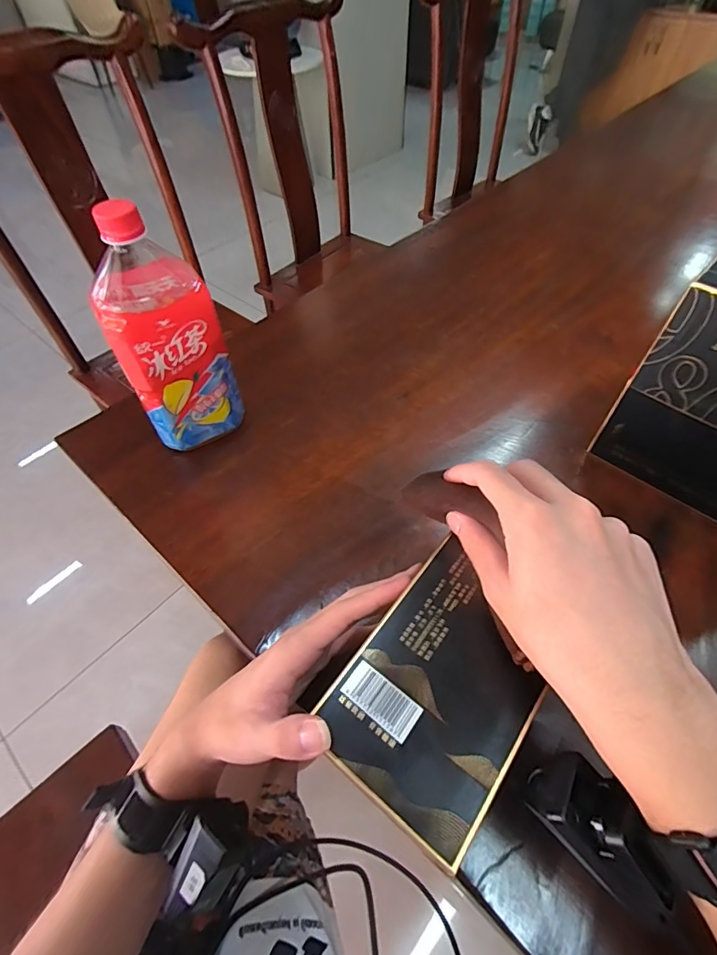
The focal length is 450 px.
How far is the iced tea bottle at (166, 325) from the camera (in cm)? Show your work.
Endpoints: (99, 202), (218, 438)
Real size ≈ 23.6 cm
Size in the image = √((218 - 99)² + (438 - 202)²) = 264 px
Depth = focal length · real size / size in the image = 450 · 23.6 / 264 = 40.2 cm
